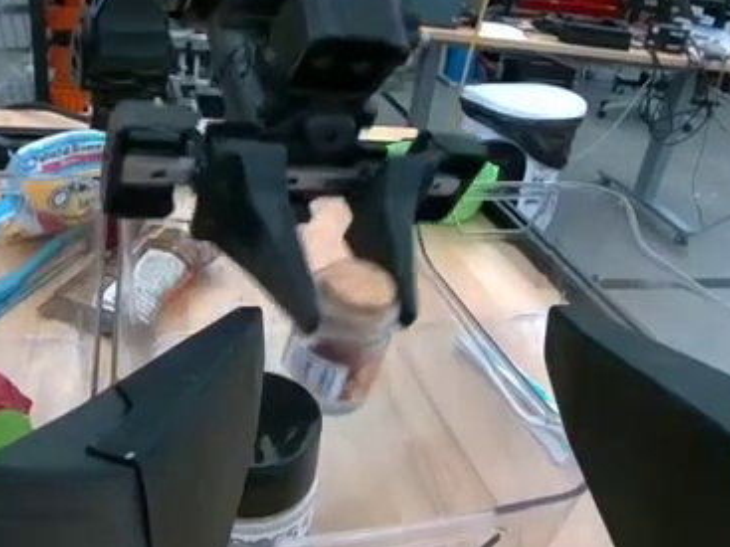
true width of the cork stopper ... 3.2cm
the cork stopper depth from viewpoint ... 25.2cm
